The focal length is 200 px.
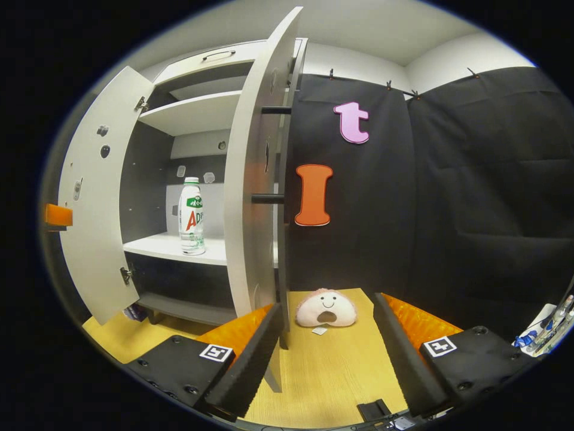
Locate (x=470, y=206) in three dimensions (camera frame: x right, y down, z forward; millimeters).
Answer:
(799, -53, 551)

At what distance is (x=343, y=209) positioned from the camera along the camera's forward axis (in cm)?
89.7

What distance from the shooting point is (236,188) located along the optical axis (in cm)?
14.6

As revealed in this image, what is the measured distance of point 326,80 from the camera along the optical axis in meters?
0.88

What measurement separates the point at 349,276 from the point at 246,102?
0.98 metres

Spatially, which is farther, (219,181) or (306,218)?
(306,218)

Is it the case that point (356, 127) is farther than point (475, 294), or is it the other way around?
point (356, 127)

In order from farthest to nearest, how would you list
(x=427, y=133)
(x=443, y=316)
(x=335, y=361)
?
(x=427, y=133), (x=443, y=316), (x=335, y=361)

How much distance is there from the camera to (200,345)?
0.226 feet

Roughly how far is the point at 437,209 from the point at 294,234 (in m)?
0.74

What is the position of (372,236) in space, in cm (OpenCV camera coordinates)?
(42.9, 11.9, 89.3)

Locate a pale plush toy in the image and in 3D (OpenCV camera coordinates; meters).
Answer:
[326, 309], at (0.124, 0.369, 0.575)

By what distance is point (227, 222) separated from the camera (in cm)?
14.8

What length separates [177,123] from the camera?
0.55m

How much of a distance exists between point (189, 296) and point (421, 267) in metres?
1.09

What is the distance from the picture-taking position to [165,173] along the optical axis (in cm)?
67.1

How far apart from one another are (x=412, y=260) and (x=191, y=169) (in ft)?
3.97

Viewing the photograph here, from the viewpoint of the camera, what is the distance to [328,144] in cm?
88.5
